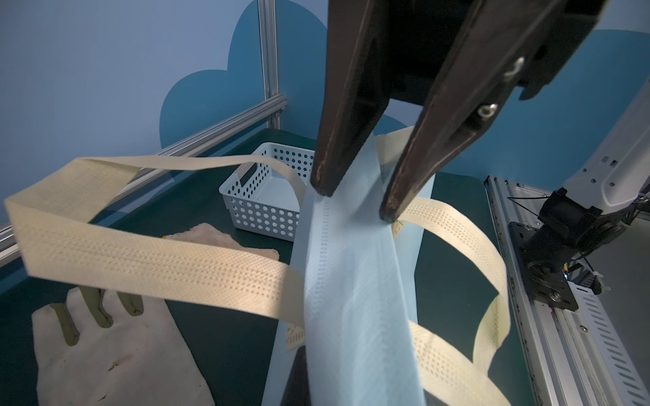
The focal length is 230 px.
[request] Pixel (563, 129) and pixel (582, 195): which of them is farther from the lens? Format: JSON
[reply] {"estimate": "pixel (563, 129)"}
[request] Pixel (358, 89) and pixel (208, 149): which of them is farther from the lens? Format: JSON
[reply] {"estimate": "pixel (208, 149)"}
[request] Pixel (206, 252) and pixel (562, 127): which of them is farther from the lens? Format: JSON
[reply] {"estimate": "pixel (562, 127)"}
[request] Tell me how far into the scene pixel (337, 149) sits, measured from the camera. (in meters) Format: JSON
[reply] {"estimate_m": 0.088}
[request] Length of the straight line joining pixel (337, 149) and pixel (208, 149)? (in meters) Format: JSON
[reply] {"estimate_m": 0.576}
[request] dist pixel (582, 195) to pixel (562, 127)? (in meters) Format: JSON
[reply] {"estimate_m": 0.309}
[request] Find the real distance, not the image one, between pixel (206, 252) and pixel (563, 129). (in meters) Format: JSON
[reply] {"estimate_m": 0.813}
